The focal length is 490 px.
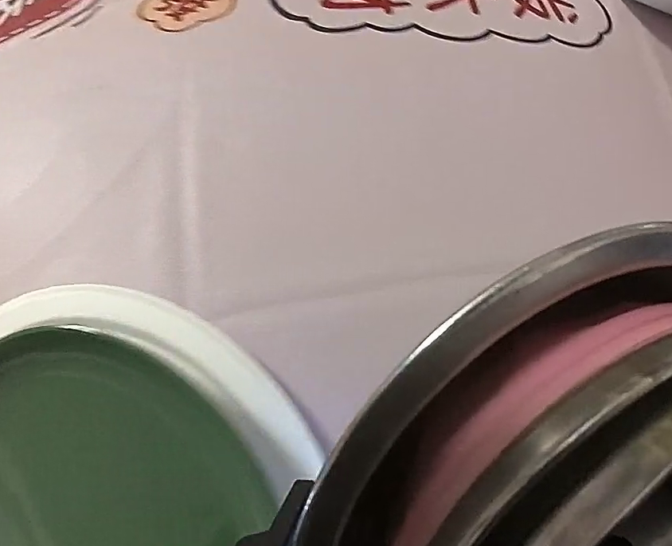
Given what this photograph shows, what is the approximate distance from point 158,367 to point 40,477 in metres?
0.07

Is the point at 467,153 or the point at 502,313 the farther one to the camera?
the point at 467,153

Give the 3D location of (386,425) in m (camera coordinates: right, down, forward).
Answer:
(0.008, 0.024, 0.074)

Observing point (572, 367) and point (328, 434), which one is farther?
point (328, 434)

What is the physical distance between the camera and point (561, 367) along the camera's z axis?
0.07 meters

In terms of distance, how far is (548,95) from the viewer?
25.1 centimetres

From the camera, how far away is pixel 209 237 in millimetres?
217

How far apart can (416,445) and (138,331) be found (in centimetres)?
14.5

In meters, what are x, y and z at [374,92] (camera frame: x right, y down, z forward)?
(0.016, -0.094, 0.241)

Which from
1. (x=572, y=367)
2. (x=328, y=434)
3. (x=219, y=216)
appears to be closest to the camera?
(x=572, y=367)

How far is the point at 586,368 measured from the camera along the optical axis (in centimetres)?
6.5

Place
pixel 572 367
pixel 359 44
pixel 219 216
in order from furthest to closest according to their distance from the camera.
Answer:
pixel 359 44 → pixel 219 216 → pixel 572 367

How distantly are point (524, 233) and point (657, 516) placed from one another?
0.502 feet

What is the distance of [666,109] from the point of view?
0.26 m

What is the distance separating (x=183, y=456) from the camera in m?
0.15

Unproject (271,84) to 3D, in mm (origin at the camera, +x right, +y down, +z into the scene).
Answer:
(-36, -97, 238)

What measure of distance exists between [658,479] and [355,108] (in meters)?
0.22

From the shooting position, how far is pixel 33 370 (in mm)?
156

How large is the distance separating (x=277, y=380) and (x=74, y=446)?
90 millimetres

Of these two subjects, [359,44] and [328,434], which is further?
[359,44]

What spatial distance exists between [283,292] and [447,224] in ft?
0.27

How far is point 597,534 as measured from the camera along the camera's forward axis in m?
0.05

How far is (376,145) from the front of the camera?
23.3cm
